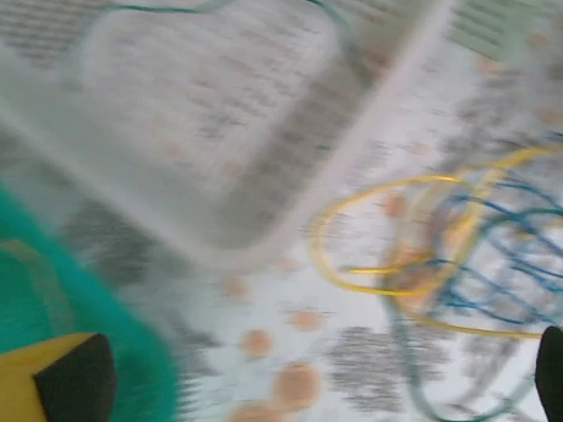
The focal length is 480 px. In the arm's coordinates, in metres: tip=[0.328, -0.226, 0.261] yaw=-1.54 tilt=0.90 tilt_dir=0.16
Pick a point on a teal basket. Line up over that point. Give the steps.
Teal basket: at (1, 288)
Where the gripper would land: (386, 385)
Gap right in the image: about -0.294 m
Gap up in the image: about 0.074 m
Image right, in the arm's axes = (cos(yaw), sin(yaw)) = (cos(-1.54), sin(-1.54)) = (0.031, -1.000)
Image up, in the arm's axes = (-sin(yaw), cos(yaw)) = (1.000, 0.031)
Move = gap right * image right + gap up * image up = -0.294 * (0.031, -1.000) + 0.074 * (1.000, 0.031) = (0.065, 0.296) m
Target = tip + move = (0.328, -0.226) + (0.065, 0.296) = (0.393, 0.070) m
Distance to move = sqrt(0.065^2 + 0.296^2) = 0.303 m
Already lined up (within 0.02 m)? 0.303 >= 0.02, so no
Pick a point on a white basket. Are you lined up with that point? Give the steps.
White basket: at (217, 127)
Where the gripper would land: (386, 385)
Gap right in the image: about -0.124 m
Gap up in the image: about 0.199 m
Image right, in the arm's axes = (cos(yaw), sin(yaw)) = (cos(-1.54), sin(-1.54)) = (0.031, -1.000)
Image up, in the arm's axes = (-sin(yaw), cos(yaw)) = (1.000, 0.031)
Move = gap right * image right + gap up * image up = -0.124 * (0.031, -1.000) + 0.199 * (1.000, 0.031) = (0.195, 0.130) m
Target = tip + move = (0.328, -0.226) + (0.195, 0.130) = (0.523, -0.096) m
Distance to move = sqrt(0.195^2 + 0.130^2) = 0.234 m
Lined up (within 0.02 m)? 0.234 >= 0.02, so no
